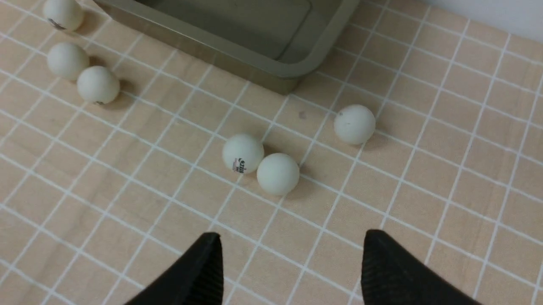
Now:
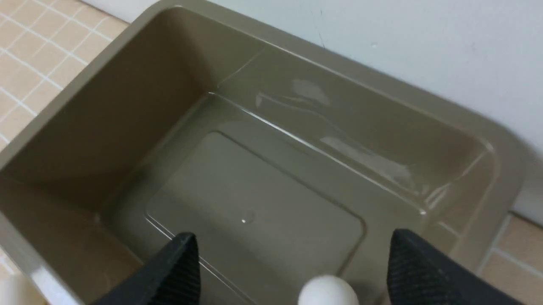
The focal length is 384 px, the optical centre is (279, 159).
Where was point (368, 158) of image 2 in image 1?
out of view
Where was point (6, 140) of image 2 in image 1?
out of view
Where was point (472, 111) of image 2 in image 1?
out of view
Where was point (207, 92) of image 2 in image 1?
out of view
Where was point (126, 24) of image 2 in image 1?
out of view
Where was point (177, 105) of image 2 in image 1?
out of view
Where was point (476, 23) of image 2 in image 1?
out of view
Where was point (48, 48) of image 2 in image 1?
out of view
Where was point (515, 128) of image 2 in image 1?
out of view
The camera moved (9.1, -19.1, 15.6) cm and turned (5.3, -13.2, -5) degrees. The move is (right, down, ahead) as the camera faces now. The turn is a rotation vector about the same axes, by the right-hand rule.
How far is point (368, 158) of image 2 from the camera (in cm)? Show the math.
Match in image 1: out of view, so can't triangulate
Estimated depth ≈ 30.0 cm
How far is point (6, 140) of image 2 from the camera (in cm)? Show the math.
Match in image 1: out of view, so can't triangulate
Estimated depth ≈ 41.1 cm
